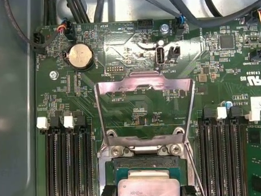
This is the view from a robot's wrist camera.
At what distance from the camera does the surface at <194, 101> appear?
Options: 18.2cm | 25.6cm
18.2cm
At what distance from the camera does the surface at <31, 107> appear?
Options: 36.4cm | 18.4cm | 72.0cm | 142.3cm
18.4cm
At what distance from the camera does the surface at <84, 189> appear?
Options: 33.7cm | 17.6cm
17.6cm
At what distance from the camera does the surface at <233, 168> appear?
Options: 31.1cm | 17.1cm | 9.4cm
17.1cm
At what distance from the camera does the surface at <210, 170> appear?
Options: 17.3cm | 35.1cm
17.3cm
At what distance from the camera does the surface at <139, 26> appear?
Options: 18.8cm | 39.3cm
18.8cm
